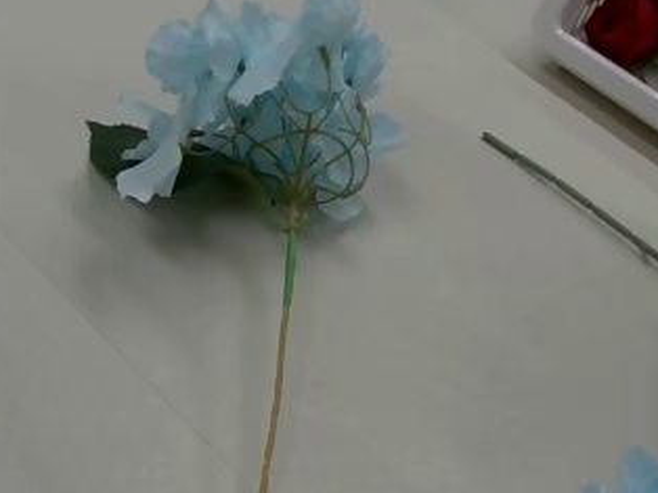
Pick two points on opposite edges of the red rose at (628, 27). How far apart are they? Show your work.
Real size ≈ 6.9 cm
Opposite edges: (602, 2), (657, 54)
Apparent size = √((657 - 602)² + (54 - 2)²) = 76 px
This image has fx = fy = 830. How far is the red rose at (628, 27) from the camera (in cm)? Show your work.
Distance from the camera = focal length · real size / apparent size = 830 · 6.9 / 76 = 75.4 cm
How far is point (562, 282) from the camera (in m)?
0.501
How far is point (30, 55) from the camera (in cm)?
46.5
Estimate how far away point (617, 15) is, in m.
0.732
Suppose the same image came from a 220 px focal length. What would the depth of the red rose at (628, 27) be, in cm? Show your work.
Distance from the camera = focal length · real size / apparent size = 220 · 6.9 / 76 = 20.0 cm
